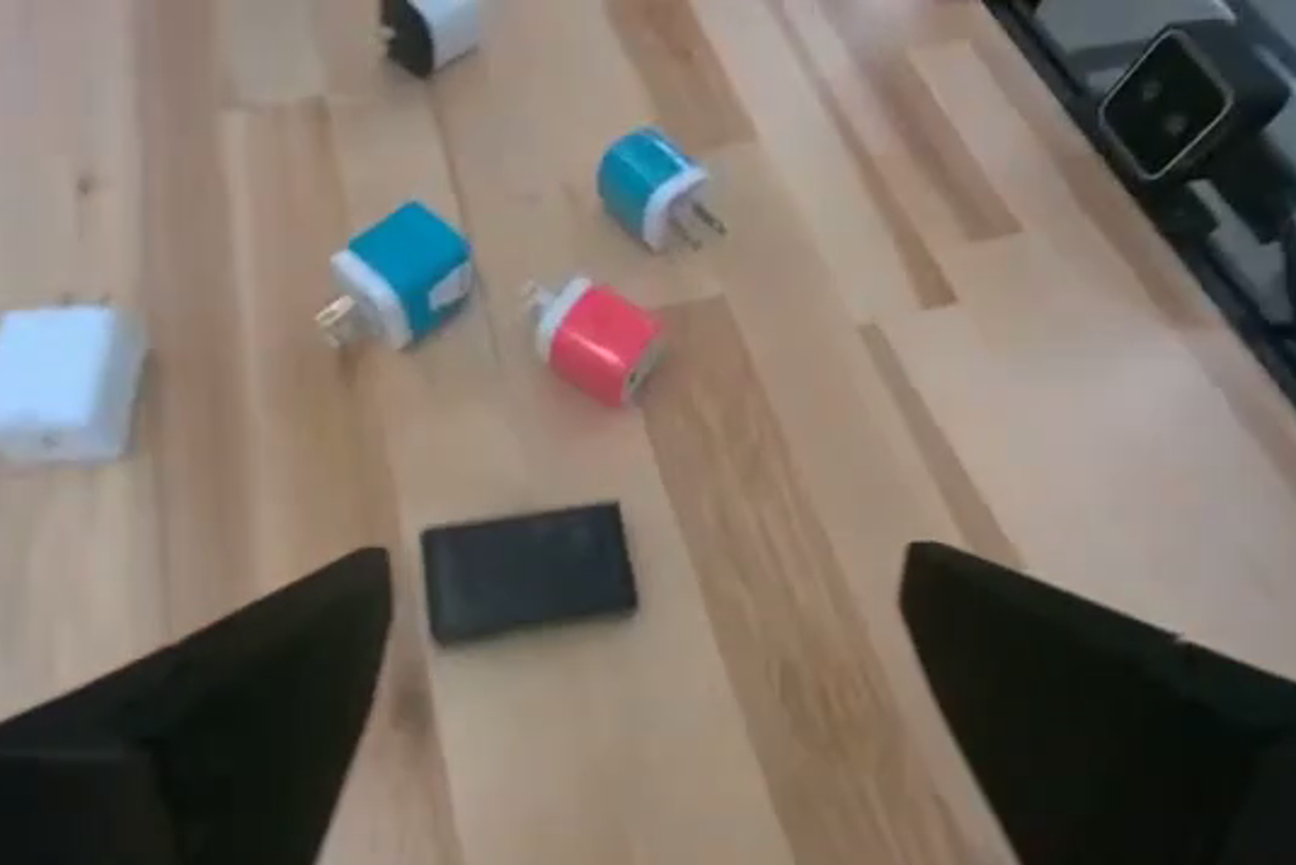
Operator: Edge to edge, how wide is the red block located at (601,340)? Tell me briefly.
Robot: About 1.3 in.
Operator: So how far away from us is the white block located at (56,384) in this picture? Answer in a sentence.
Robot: The white block located at (56,384) sits about 9.8 in away.
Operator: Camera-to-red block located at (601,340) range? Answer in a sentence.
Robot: The red block located at (601,340) sits about 10.1 in away.
